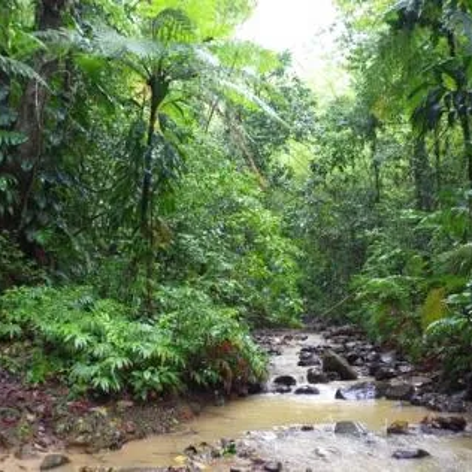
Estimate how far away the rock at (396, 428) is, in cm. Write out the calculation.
Opposite edges: (386, 428), (409, 428)
Real size ~ 20.3 cm
Size in pixels = 409 - 386 = 23 px
Focal length ~ 620 px
Distance = focal length * real size / size in pixels = 620 * 20.3 / 23 = 547.2 cm
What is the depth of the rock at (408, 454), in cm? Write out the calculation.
Opposite edges: (391, 454), (430, 453)
Real size ~ 29.4 cm
Size in pixels = sqrt((430 - 391)**2 + (454 - 453)**2) = 39 px
Distance = focal length * real size / size in pixels = 620 * 29.4 / 39 = 467.4 cm
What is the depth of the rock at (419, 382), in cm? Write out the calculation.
Opposite edges: (410, 383), (431, 378)
Real size ~ 27.7 cm
Size in pixels = sqrt((431 - 410)**2 + (383 - 378)**2) = 22 px
Distance = focal length * real size / size in pixels = 620 * 27.7 / 22 = 780.6 cm
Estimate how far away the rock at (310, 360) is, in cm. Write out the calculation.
Opposite edges: (297, 361), (321, 361)
Real size ~ 36.0 cm
Size in pixels = 321 - 297 = 24 px
Distance = focal length * real size / size in pixels = 620 * 36.0 / 24 = 930.0 cm
